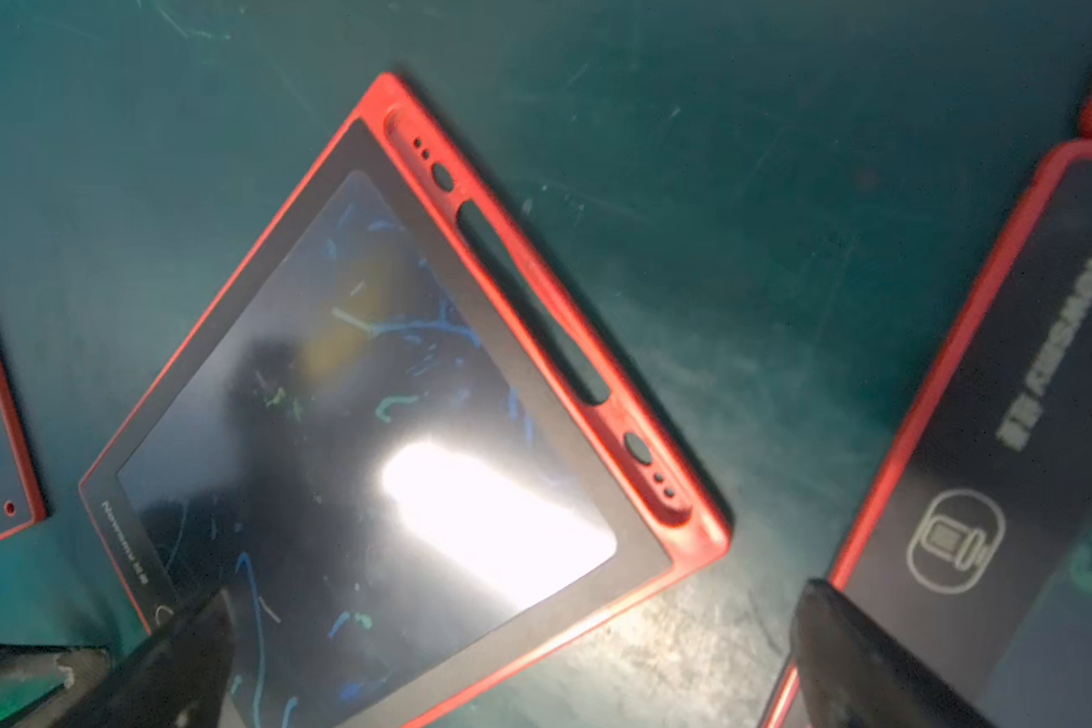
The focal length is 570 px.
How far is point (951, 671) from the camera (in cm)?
11.7
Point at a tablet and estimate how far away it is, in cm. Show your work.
Position in the image: (372, 458)
Opposite edges: (250, 254), (494, 684)
Apparent size = √((494 − 250)² + (684 − 254)²) = 494 px
Real size ≈ 14.7 cm
Distance = focal length × real size ÷ apparent size = 570 × 14.7 ÷ 494 = 17.0 cm
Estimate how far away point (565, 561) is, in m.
0.153
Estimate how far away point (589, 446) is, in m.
0.146
